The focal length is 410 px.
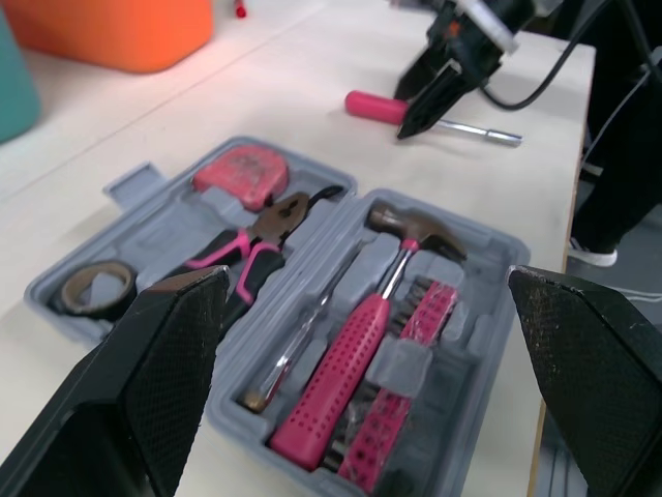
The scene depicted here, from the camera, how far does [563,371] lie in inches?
3.14

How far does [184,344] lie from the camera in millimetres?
73

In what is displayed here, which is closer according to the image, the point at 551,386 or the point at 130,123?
the point at 551,386

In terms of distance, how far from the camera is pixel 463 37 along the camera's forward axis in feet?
1.074

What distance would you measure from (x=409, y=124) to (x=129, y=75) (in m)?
0.320

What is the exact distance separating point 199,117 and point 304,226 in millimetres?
200

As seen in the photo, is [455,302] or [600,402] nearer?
[600,402]

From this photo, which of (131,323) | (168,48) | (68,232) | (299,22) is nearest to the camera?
(131,323)

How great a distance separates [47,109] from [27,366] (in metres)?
0.293

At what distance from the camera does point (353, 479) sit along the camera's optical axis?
0.180 m

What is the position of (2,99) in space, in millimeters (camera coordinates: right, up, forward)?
(-280, 125, 339)

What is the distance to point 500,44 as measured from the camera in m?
0.322

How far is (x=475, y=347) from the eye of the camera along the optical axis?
0.231 metres

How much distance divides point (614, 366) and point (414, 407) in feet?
0.534

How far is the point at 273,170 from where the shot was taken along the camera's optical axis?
0.316 metres

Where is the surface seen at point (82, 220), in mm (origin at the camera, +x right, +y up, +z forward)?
(-186, 21, 298)

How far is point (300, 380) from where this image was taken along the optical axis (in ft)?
0.714

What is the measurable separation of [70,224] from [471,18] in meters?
0.344

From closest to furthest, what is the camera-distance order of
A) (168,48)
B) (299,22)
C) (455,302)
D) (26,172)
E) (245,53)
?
(455,302), (26,172), (168,48), (245,53), (299,22)

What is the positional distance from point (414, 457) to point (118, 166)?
0.316m

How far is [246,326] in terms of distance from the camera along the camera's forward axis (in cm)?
22.7

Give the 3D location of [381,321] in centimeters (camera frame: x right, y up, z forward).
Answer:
(2.7, -4.2, 23.7)

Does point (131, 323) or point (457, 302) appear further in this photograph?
point (457, 302)
